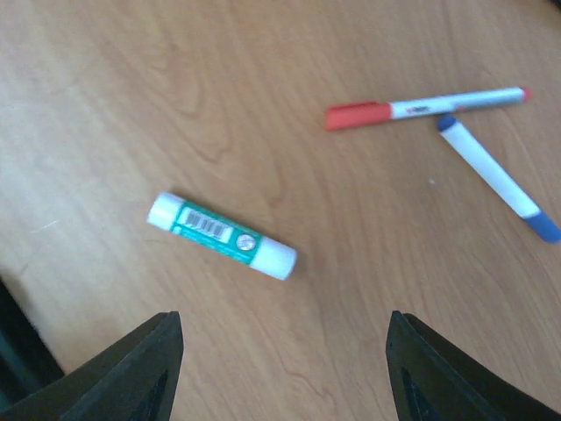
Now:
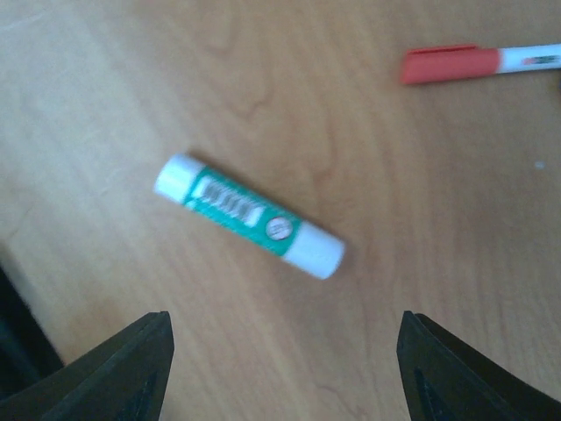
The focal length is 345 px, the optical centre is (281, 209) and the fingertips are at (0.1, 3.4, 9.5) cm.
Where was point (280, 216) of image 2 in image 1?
[246, 233]
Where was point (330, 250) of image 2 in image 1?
[286, 257]
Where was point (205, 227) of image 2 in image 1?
[187, 247]
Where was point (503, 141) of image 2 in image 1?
[404, 166]
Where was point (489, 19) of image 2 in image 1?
[381, 83]
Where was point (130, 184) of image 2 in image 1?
[125, 219]
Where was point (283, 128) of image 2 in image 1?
[243, 167]
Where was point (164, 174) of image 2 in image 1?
[154, 208]
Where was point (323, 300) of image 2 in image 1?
[285, 299]
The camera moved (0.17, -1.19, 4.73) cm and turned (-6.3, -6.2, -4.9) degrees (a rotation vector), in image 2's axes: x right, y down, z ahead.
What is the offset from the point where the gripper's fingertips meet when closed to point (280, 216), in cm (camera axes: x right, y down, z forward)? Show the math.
Match in image 1: (246, 233)
Lens distortion: small, but the shift is too small to rely on once the turn is undone
Estimated depth ≈ 14.4 cm
Right of the camera = (x - centre x) × depth / focal length = (280 - 281) × 14.4 / 345 = 0.0 cm
Down from the camera = (y - centre y) × depth / focal length = (216 - 209) × 14.4 / 345 = 0.3 cm
Offset = (right, down, depth) - fingertips = (0.0, 0.3, 14.4) - (0.1, 3.4, 9.5) = (-0.1, -3.1, 4.9) cm
Between the fingers? no
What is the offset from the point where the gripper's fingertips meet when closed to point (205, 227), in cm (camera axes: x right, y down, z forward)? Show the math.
Match in image 1: (187, 247)
Lens distortion: small
Without the rotation = (187, 247) rotated by (6.3, 6.2, 4.9) degrees = (225, 202)
Disparity in y = 202 - 227 = -25 px
Pixels from centre = 202 - 209 = -7 px
Depth = (focal length × move down - pixels from centre × move ahead) / disparity = (345 × (-1.19) - (-7) × 4.73) / (-25) = (-410.55 - (-33.11)) / (-25) = -377.44 / (-25) = 15.1 cm
Right of the camera = (x - centre x) × depth / focal length = (205 - 281) × 15.1 / 345 = -3.3 cm
Down from the camera = (y - centre y) × depth / focal length = (227 - 209) × 15.1 / 345 = 0.8 cm
Offset = (right, down, depth) - fingertips = (-3.3, 0.8, 15.1) - (0.1, 3.4, 9.5) = (-3.4, -2.6, 5.6) cm
Between the fingers? no
